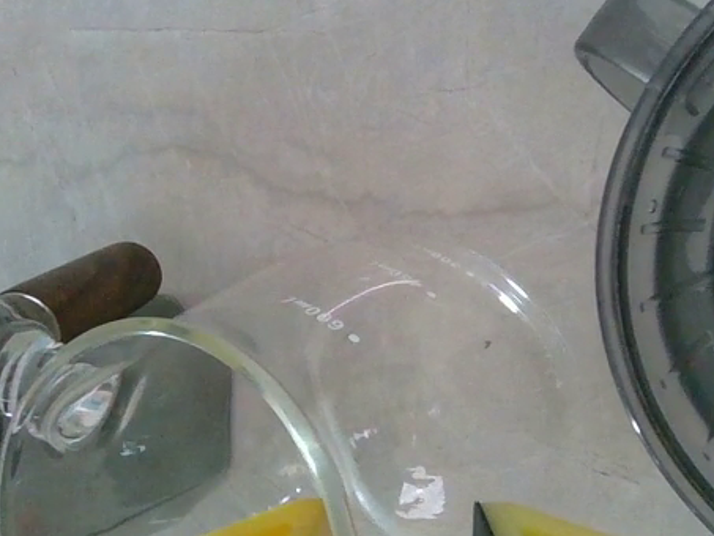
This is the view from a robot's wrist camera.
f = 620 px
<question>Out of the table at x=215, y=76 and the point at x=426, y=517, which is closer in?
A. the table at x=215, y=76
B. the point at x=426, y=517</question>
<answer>B. the point at x=426, y=517</answer>
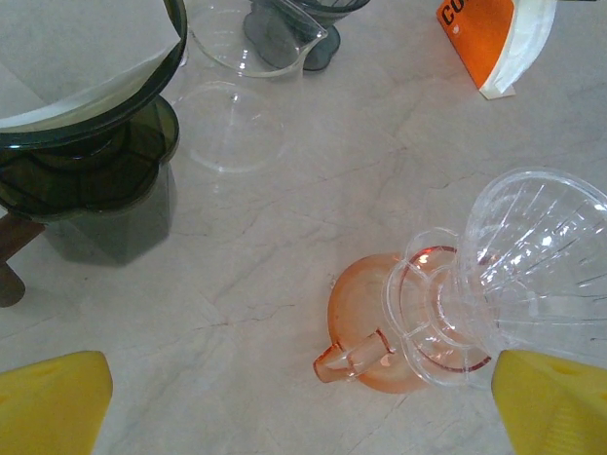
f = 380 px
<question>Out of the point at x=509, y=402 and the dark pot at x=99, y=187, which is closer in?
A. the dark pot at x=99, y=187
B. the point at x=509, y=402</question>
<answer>B. the point at x=509, y=402</answer>
